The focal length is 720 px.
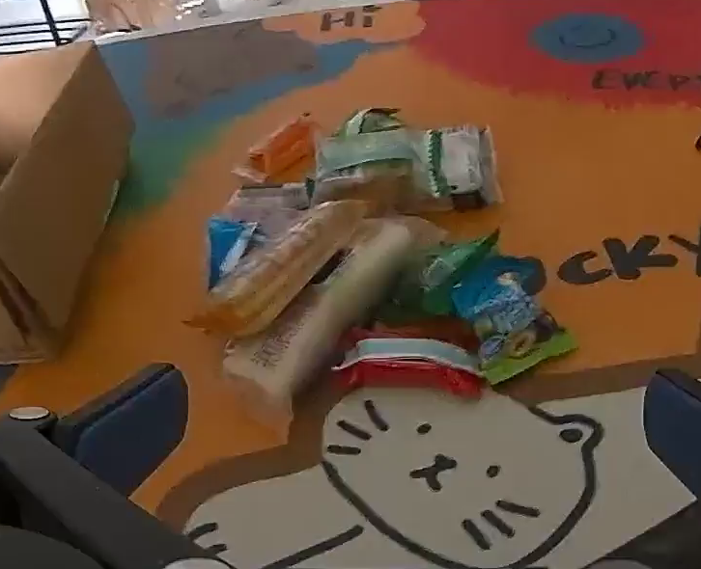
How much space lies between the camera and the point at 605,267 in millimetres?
376

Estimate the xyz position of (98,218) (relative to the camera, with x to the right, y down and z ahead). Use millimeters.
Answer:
(-161, -39, 439)

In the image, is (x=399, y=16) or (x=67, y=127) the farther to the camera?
(x=399, y=16)

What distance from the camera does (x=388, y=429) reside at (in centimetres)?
33.1

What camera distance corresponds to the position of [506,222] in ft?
1.36

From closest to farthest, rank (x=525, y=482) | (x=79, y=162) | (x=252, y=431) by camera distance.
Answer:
(x=525, y=482), (x=252, y=431), (x=79, y=162)

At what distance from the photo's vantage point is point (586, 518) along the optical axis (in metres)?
0.28

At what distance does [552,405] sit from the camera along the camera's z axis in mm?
323

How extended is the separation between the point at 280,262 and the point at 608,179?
0.22 meters

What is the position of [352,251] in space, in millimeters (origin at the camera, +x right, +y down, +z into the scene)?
(1, -17, 372)

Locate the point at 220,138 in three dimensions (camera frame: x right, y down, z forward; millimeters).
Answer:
(-100, -110, 537)

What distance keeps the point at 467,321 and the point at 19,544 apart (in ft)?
0.97

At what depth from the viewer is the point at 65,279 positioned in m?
0.39

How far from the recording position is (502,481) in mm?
301

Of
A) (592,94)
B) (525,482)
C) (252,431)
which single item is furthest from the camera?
(592,94)

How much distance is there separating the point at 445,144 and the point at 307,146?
10.9cm

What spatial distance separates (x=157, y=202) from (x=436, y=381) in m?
0.26

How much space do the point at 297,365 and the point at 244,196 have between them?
14.5 centimetres

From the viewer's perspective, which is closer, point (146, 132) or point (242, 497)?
point (242, 497)

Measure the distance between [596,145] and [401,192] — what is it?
149 millimetres

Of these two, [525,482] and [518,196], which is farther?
[518,196]

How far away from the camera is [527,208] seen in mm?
422

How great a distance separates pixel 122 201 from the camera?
1.640 ft
